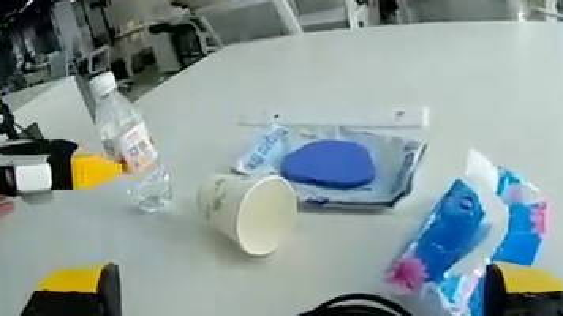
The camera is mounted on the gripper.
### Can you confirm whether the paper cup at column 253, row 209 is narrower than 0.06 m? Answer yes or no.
No.

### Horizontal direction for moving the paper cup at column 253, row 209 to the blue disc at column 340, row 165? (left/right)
Right.

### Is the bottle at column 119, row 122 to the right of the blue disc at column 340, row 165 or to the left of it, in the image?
Left.

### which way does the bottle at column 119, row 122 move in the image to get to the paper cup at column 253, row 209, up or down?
Down.

